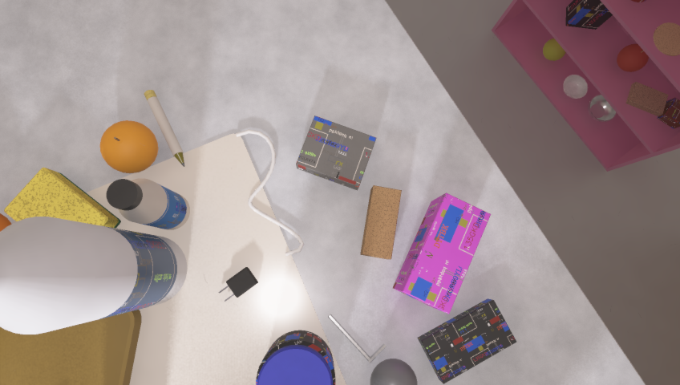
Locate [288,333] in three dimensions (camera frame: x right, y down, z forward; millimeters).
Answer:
(-64, 173, 539)

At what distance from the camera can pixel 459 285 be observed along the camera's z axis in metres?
0.504

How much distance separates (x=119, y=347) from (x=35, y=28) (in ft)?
1.480

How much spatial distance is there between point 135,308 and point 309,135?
285 mm

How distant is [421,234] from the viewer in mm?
551

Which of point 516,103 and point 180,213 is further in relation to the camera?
point 516,103

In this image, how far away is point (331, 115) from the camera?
0.607m

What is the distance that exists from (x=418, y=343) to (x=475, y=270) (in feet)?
0.399

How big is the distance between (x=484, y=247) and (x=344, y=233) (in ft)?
0.621

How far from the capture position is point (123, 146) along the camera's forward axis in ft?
1.718

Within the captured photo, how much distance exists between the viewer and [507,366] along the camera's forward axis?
0.563 metres

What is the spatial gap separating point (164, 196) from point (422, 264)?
30.0 cm

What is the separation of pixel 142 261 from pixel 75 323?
0.279 ft

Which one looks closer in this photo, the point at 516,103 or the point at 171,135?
the point at 171,135

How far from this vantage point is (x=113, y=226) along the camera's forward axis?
556 millimetres

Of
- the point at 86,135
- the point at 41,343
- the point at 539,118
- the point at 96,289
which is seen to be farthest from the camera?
the point at 539,118

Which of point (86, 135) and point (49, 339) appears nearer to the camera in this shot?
point (49, 339)

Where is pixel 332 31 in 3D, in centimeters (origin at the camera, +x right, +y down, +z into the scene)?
(-1.1, -23.0, 62.8)

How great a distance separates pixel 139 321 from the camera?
542 millimetres

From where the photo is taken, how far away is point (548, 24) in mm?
1345

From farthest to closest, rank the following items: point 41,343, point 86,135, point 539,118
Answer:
point 539,118
point 86,135
point 41,343

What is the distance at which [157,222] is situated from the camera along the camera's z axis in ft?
1.626

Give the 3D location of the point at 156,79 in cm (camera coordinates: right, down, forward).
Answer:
(-25.3, -15.7, 60.5)
